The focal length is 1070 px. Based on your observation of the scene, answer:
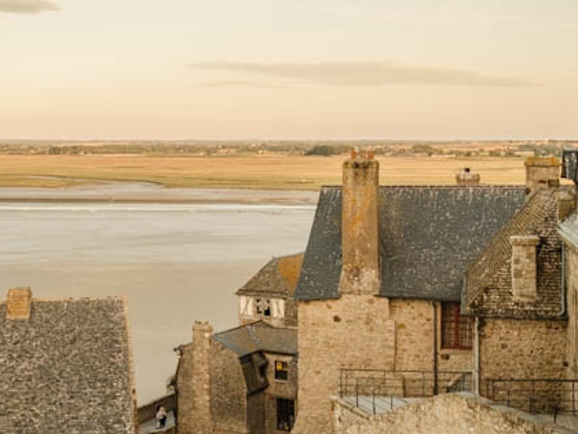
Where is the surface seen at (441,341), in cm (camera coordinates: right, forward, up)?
(441, 3086, -359)

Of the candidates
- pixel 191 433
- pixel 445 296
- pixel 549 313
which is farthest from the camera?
pixel 191 433

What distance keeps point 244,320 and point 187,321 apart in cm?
1681

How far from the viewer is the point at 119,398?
31.2m

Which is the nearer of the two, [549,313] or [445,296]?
[549,313]

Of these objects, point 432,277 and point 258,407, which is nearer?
point 432,277

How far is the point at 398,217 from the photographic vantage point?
33.5 metres

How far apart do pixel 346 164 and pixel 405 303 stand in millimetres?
4614

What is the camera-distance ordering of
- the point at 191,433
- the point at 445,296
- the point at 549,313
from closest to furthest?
1. the point at 549,313
2. the point at 445,296
3. the point at 191,433

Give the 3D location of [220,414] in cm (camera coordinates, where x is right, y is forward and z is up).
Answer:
(-230, 3624, -666)

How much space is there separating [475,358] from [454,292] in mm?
4172

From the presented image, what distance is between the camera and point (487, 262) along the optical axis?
29.0 meters

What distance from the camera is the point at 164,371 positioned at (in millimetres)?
50664

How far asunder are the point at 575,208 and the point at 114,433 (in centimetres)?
1426

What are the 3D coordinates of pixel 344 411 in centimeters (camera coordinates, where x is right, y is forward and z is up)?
(137, 2612, -475)

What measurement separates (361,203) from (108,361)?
8.96 m

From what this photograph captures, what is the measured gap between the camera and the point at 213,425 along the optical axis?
36.2 m

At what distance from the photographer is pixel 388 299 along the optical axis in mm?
31206

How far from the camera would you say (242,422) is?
36.0 metres

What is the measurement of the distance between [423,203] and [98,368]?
11.3 metres

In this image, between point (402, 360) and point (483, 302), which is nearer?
point (483, 302)

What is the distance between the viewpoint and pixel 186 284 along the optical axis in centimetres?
7717

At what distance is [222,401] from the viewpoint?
36308mm
